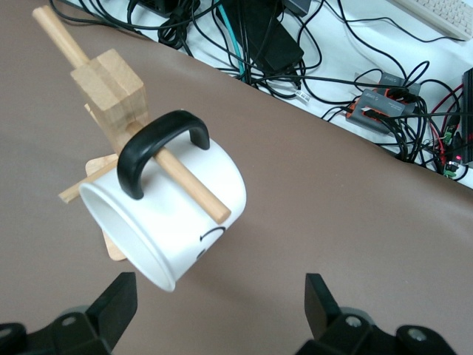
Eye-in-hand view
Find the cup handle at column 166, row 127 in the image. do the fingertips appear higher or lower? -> Lower.
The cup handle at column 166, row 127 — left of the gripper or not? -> Yes.
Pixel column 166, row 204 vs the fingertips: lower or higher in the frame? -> Higher.
